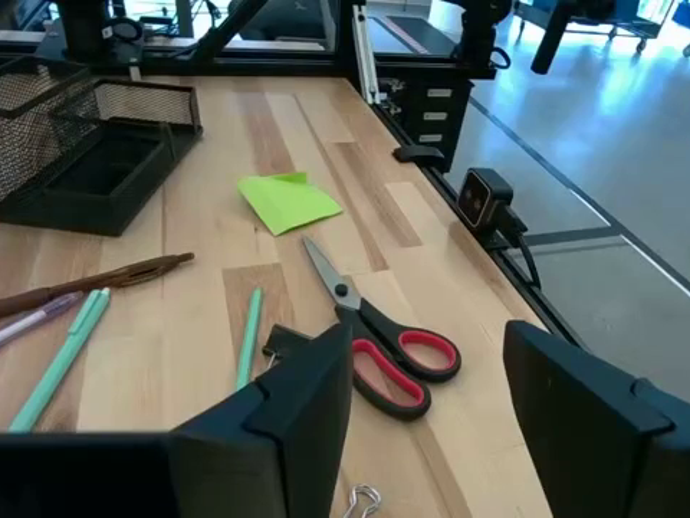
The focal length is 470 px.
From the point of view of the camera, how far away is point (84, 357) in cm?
30.8

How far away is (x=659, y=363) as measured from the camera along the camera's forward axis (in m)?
1.40

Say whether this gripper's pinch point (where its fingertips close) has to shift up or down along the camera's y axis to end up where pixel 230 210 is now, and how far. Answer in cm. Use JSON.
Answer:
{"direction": "up", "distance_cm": 6.5}

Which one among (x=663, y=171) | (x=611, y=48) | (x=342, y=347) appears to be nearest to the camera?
(x=342, y=347)

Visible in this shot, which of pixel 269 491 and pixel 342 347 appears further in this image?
pixel 342 347

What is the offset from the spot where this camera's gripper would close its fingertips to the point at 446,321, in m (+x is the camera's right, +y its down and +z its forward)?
(0.058, 0.028, 0.247)

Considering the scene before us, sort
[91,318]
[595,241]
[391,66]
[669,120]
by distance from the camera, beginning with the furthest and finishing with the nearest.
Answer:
1. [669,120]
2. [595,241]
3. [391,66]
4. [91,318]

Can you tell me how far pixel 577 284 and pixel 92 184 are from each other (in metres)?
1.67

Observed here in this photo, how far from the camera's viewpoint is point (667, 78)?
384.2 centimetres

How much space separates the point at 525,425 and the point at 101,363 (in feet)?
0.94

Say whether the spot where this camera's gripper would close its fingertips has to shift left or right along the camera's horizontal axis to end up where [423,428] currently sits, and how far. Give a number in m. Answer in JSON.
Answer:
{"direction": "right", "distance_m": 0.028}

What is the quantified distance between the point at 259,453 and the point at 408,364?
0.869 feet

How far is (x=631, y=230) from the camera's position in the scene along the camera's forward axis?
1.95 m

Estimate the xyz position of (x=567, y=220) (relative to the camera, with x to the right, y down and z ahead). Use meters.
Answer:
(0.994, -0.171, 1.992)

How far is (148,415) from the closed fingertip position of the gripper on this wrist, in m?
0.23

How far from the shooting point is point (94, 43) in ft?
2.15

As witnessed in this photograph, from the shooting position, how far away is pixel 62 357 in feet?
0.99

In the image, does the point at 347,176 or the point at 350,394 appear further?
the point at 347,176

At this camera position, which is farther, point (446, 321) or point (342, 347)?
point (446, 321)

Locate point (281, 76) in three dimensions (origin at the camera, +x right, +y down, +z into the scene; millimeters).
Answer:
(-98, -284, 741)

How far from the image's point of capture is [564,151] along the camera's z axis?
252.1cm

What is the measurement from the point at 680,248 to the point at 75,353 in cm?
226.4

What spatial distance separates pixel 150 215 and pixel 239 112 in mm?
246

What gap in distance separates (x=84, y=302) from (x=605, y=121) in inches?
132.33

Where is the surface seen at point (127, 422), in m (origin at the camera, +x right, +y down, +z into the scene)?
(-0.123, 0.093, 0.275)

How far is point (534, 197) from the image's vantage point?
2.12 m

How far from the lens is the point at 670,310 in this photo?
1607mm
